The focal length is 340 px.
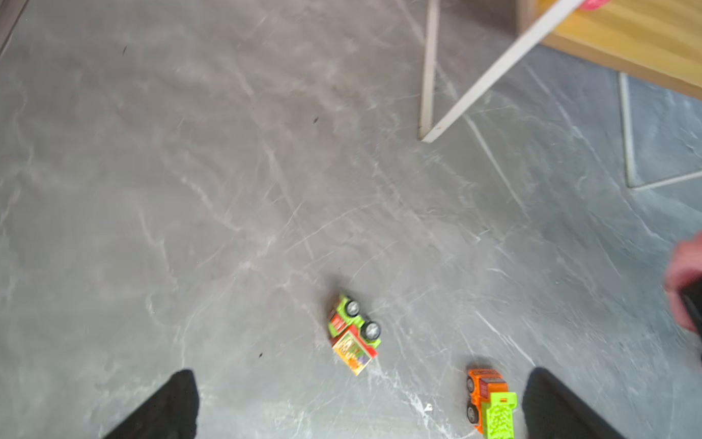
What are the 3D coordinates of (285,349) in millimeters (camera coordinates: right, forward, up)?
(-52, 289, -97)

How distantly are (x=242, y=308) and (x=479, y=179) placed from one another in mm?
259

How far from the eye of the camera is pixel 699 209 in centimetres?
43.5

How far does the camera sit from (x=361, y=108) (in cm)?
33.7

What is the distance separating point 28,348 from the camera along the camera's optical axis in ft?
0.821

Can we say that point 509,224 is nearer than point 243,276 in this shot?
No

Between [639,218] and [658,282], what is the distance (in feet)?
0.239

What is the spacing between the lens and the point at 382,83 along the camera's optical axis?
0.348 metres

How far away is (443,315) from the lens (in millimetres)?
325

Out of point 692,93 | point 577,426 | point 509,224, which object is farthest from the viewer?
point 509,224

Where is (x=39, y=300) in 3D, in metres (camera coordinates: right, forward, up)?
(-0.219, 0.255, -0.052)

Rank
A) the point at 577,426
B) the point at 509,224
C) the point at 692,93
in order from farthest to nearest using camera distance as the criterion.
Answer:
the point at 509,224 → the point at 692,93 → the point at 577,426

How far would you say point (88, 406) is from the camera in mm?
254

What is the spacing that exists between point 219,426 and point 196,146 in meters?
0.206

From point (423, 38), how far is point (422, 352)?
0.306 m

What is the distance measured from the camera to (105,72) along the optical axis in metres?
0.287

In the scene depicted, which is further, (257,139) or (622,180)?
(622,180)

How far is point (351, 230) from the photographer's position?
316 millimetres

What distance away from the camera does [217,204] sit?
292 millimetres

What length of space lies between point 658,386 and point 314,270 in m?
0.395

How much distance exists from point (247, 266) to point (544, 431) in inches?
9.60

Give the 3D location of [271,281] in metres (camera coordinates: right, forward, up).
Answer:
(-0.066, 0.293, -0.047)

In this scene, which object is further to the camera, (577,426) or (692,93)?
(692,93)
